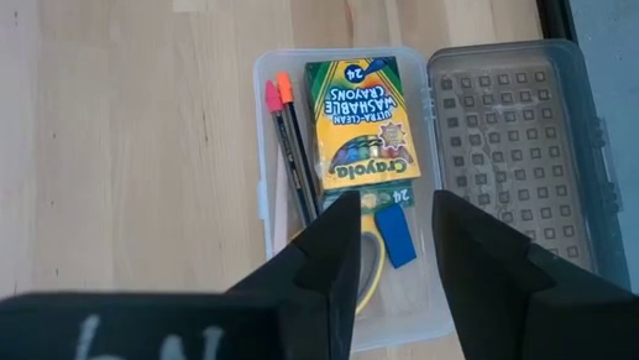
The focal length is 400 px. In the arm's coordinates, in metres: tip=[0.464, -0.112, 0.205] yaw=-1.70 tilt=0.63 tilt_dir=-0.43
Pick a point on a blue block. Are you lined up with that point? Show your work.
Blue block: pixel (392, 223)
Going straight down, the gripper lands at: (310, 230)
Gap right in the picture ~ 0.061 m
Gap up in the picture ~ 0.005 m
Picture right, in the arm's axes = (cos(yaw), sin(yaw)) = (cos(-1.70), sin(-1.70)) = (-0.129, -0.992)
Picture up, in the arm's axes = (-sin(yaw), cos(yaw)) = (0.992, -0.129)
Move = gap right * picture right + gap up * picture up = 0.061 * (-0.129, -0.992) + 0.005 * (0.992, -0.129) = (-0.003, -0.061) m
Target = tip + move = (0.464, -0.112) + (-0.003, -0.061) = (0.461, -0.173) m
Length of the move = sqrt((-0.003)**2 + (-0.061)**2) = 0.061 m
Lined up (within 0.02 m)? 0.061 >= 0.02, so no
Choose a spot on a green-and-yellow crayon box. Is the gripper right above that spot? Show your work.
Green-and-yellow crayon box: pixel (359, 108)
Going straight down, the gripper lands at: (310, 230)
Gap right in the picture ~ 0.030 m
Gap up in the picture ~ 0.088 m
Picture right, in the arm's axes = (cos(yaw), sin(yaw)) = (cos(-1.70), sin(-1.70)) = (-0.129, -0.992)
Picture up, in the arm's axes = (-sin(yaw), cos(yaw)) = (0.992, -0.129)
Move = gap right * picture right + gap up * picture up = 0.030 * (-0.129, -0.992) + 0.088 * (0.992, -0.129) = (0.083, -0.041) m
Target = tip + move = (0.464, -0.112) + (0.083, -0.041) = (0.547, -0.153) m
Length of the move = sqrt(0.083**2 + (-0.041)**2) = 0.093 m
Lined up (within 0.02 m)? 0.093 >= 0.02, so no
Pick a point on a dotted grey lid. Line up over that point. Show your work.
Dotted grey lid: pixel (507, 163)
Going straight down, the gripper lands at: (310, 230)
Gap right in the picture ~ 0.169 m
Gap up in the picture ~ 0.057 m
Picture right, in the arm's axes = (cos(yaw), sin(yaw)) = (cos(-1.70), sin(-1.70)) = (-0.129, -0.992)
Picture up, in the arm's axes = (-sin(yaw), cos(yaw)) = (0.992, -0.129)
Move = gap right * picture right + gap up * picture up = 0.169 * (-0.129, -0.992) + 0.057 * (0.992, -0.129) = (0.035, -0.175) m
Target = tip + move = (0.464, -0.112) + (0.035, -0.175) = (0.499, -0.287) m
Length of the move = sqrt(0.035**2 + (-0.175)**2) = 0.178 m
Lined up to begin with (within 0.02 m)? 0.178 >= 0.02, so no
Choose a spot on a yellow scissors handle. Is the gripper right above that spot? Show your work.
Yellow scissors handle: pixel (370, 233)
Going straight down, the gripper lands at: (310, 230)
Gap right in the picture ~ 0.045 m
Gap up in the picture ~ -0.002 m
Picture right, in the arm's axes = (cos(yaw), sin(yaw)) = (cos(-1.70), sin(-1.70)) = (-0.129, -0.992)
Picture up, in the arm's axes = (-sin(yaw), cos(yaw)) = (0.992, -0.129)
Move = gap right * picture right + gap up * picture up = 0.045 * (-0.129, -0.992) + (-0.002) * (0.992, -0.129) = (-0.008, -0.044) m
Target = tip + move = (0.464, -0.112) + (-0.008, -0.044) = (0.456, -0.156) m
Length of the move = sqrt((-0.008)**2 + (-0.044)**2) = 0.045 m
Lined up (within 0.02 m)? 0.045 >= 0.02, so no
